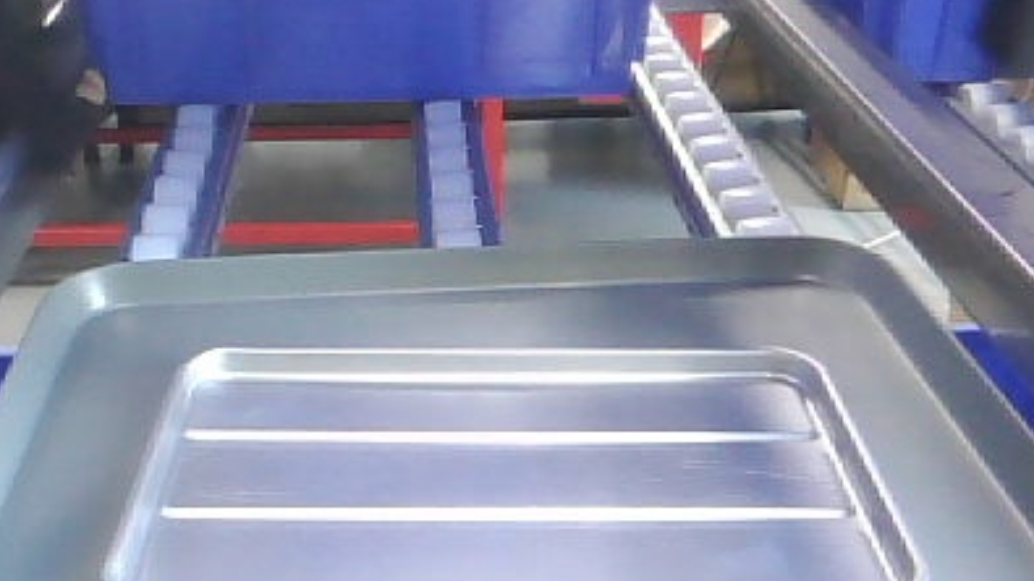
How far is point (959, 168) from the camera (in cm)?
62.3
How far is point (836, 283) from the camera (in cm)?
54.4
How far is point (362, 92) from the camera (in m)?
0.771
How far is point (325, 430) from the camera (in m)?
0.460
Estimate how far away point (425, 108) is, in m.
0.779
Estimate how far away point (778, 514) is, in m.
0.409
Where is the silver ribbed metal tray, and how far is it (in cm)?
(265, 482), 43.3 cm
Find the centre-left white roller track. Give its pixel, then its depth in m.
(181, 205), 0.674 m
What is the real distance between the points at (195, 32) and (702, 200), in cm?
30.9
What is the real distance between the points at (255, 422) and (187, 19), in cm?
37.6
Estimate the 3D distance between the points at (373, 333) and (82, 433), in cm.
12.9
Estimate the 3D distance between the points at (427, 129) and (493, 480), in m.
0.398
